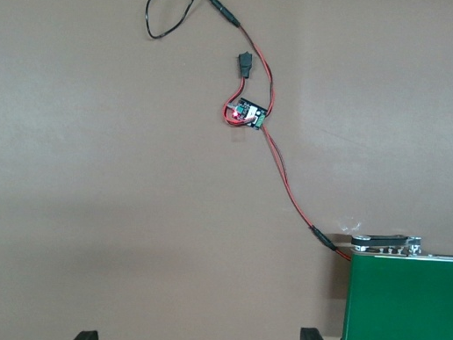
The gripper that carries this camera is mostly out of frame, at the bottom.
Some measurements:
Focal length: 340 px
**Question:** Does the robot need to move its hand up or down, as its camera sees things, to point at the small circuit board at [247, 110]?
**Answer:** up

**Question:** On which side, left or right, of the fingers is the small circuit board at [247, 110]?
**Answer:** right

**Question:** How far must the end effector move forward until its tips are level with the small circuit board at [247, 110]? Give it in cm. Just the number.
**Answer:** 40.4

